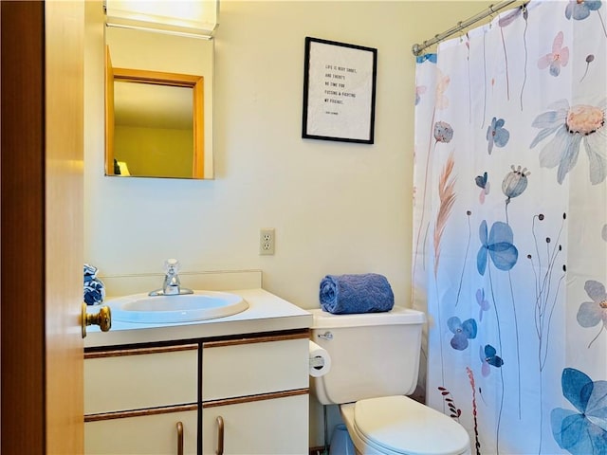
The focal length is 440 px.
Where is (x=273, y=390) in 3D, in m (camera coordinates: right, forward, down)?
(-0.09, 1.34, 0.49)

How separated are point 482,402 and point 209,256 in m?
1.19

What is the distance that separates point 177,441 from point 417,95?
1670 millimetres

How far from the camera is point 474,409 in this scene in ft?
5.60

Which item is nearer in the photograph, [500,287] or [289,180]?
[500,287]

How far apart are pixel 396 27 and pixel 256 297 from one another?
139cm

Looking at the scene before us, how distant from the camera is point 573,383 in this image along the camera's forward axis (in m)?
1.33

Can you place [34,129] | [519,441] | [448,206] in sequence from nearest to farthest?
[34,129]
[519,441]
[448,206]

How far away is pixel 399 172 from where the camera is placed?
2.07m

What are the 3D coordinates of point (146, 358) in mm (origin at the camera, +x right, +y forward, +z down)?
(-429, 1204, 359)

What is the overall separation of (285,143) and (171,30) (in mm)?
604

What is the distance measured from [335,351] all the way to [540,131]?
1.04 metres

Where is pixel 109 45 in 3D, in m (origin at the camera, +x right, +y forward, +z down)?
(-0.70, 1.59, -0.65)

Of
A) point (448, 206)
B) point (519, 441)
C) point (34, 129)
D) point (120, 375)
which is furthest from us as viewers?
point (448, 206)

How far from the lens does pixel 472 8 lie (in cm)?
217

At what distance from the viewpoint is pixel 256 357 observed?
1317 millimetres

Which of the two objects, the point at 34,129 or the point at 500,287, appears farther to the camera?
the point at 500,287

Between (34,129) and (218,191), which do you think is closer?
(34,129)

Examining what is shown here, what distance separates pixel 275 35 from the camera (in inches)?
71.9

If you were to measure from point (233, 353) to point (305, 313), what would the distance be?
25 cm

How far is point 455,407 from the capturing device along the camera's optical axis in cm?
179

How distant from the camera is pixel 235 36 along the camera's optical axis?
5.79ft

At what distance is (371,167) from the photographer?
6.61ft
